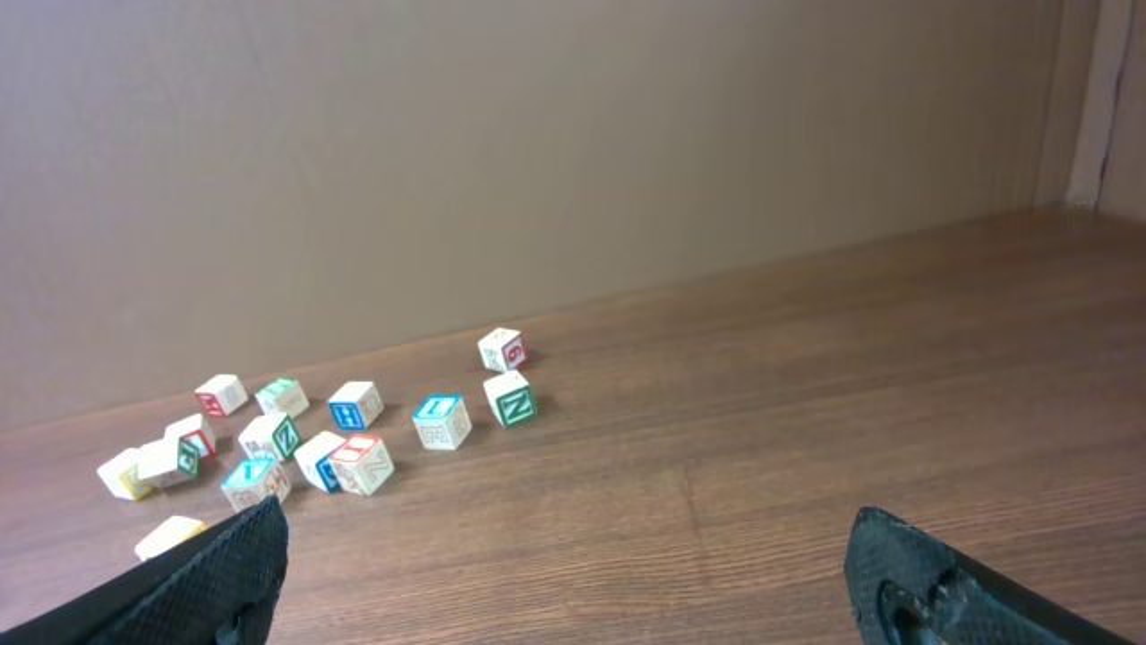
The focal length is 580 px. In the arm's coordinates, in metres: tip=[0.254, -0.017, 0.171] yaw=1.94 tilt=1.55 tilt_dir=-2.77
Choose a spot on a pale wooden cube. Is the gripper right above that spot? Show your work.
Pale wooden cube: at (360, 459)
Where the gripper would land: below the picture
Offset right in the picture ≈ -0.183 m
Offset up in the picture ≈ 0.255 m
Picture right, in the arm's axes = (cos(yaw), sin(yaw)) = (cos(1.94), sin(1.94)) = (-0.361, 0.933)
Picture up, in the arm's axes = (-sin(yaw), cos(yaw)) = (-0.933, -0.361)
Move = offset right × picture right + offset up × picture up = -0.183 × (-0.361, 0.933) + 0.255 × (-0.933, -0.361) = (-0.172, -0.263) m
Target = tip + move = (0.254, -0.017) + (-0.172, -0.263) = (0.082, -0.280) m
Distance to move = √((-0.172)² + (-0.263)²) = 0.314 m
Lined up (within 0.02 m)? 0.314 ≥ 0.02, so no
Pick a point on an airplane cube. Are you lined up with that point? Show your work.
Airplane cube: at (355, 402)
Where the gripper would land: below the picture
Offset right in the picture ≈ -0.218 m
Offset up in the picture ≈ 0.338 m
Picture right, in the arm's axes = (cos(yaw), sin(yaw)) = (cos(1.94), sin(1.94)) = (-0.361, 0.933)
Picture up, in the arm's axes = (-sin(yaw), cos(yaw)) = (-0.933, -0.361)
Move = offset right × picture right + offset up × picture up = -0.218 × (-0.361, 0.933) + 0.338 × (-0.933, -0.361) = (-0.237, -0.325) m
Target = tip + move = (0.254, -0.017) + (-0.237, -0.325) = (0.017, -0.342) m
Distance to move = √((-0.237)² + (-0.325)²) = 0.402 m
Lined up (within 0.02 m)? 0.402 ≥ 0.02, so no
